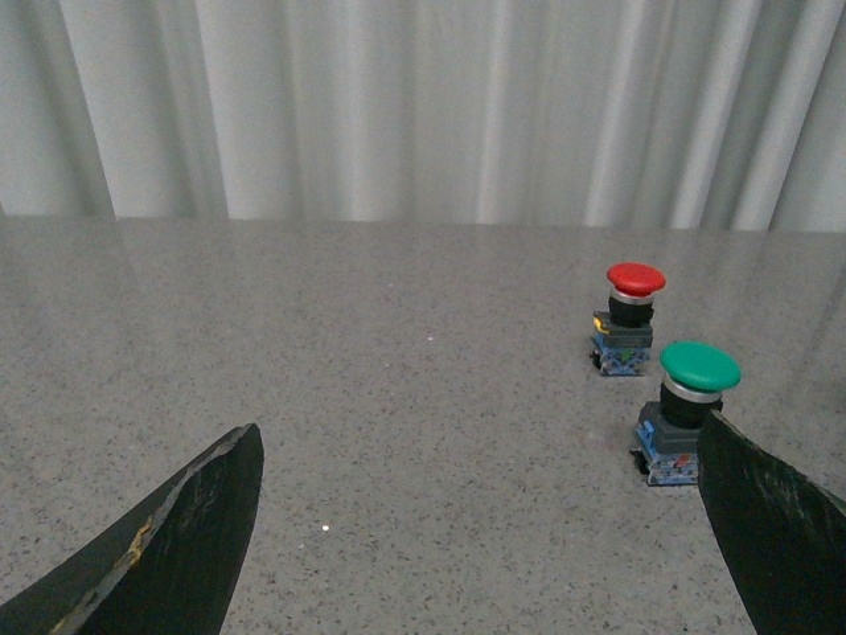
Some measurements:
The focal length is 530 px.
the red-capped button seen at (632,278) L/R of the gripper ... right
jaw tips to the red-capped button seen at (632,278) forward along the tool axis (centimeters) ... 24.5
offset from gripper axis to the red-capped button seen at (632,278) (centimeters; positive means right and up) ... 13.2, -8.4
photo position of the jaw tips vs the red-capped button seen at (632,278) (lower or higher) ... lower
